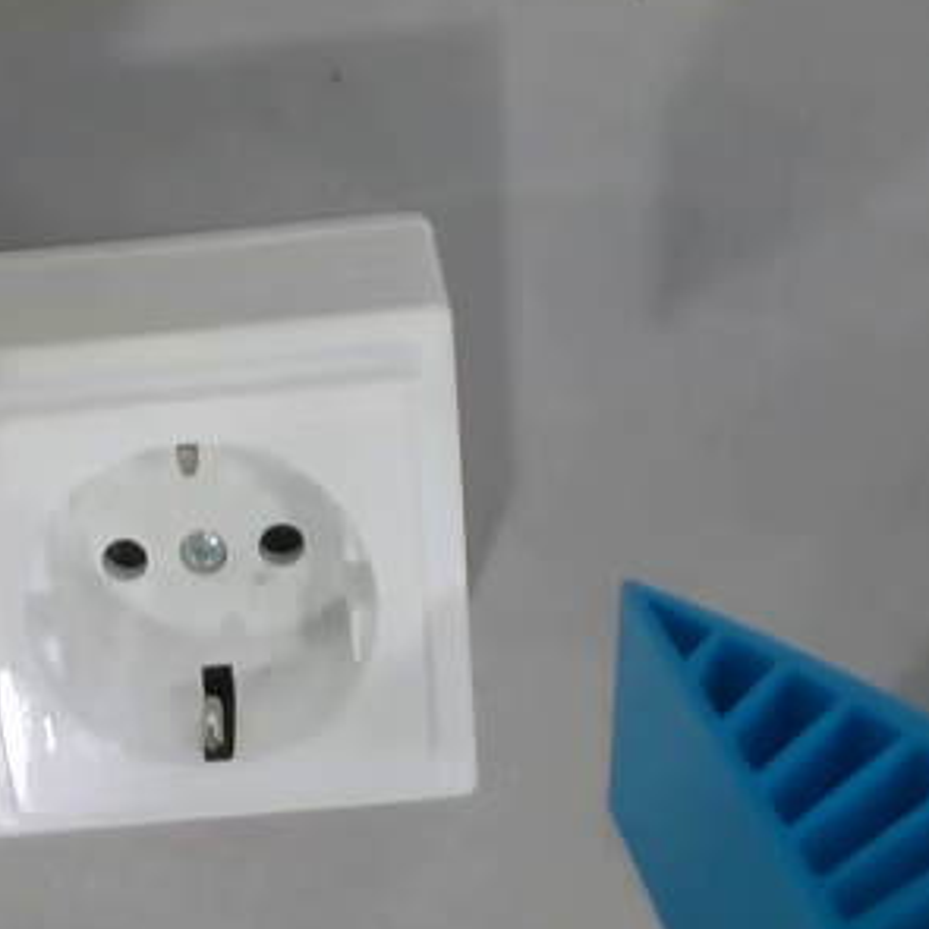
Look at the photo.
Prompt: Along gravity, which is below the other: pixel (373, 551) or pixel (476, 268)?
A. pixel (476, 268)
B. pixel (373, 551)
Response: A

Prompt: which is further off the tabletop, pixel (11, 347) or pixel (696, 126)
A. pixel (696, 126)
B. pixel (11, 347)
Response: B

